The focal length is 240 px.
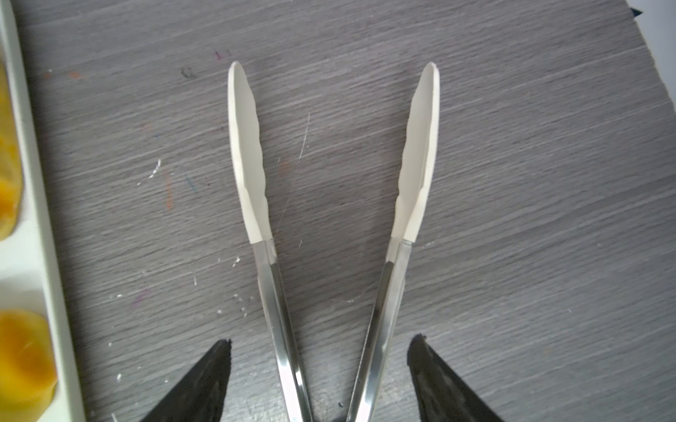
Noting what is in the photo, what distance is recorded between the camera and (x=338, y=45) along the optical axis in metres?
0.159

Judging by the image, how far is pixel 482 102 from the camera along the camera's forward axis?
163mm

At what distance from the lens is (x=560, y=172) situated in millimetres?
162

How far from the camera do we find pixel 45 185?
5.28 inches

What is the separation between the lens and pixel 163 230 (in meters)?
0.138

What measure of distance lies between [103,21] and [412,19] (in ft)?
0.659

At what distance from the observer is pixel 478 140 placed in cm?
16.0

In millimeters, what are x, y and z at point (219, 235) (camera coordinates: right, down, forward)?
(-71, 14, 140)

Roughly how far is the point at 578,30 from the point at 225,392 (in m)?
0.272

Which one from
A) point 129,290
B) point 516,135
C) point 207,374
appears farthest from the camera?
point 516,135

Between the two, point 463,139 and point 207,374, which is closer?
point 207,374

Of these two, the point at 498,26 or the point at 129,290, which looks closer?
the point at 129,290

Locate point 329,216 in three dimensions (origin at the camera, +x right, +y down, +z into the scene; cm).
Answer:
(-0.6, 0.3, 14.7)

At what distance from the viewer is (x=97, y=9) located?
14.9 cm

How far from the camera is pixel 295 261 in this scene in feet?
0.467

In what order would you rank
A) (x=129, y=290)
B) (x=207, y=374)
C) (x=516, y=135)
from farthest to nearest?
(x=516, y=135)
(x=129, y=290)
(x=207, y=374)

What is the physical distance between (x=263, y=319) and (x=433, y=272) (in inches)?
4.04

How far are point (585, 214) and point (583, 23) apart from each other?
0.397 feet

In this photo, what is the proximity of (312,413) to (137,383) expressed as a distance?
98mm

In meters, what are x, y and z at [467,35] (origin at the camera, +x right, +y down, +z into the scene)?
(0.085, -0.109, 0.168)

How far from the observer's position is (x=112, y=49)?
0.147 meters

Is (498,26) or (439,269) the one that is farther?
(498,26)
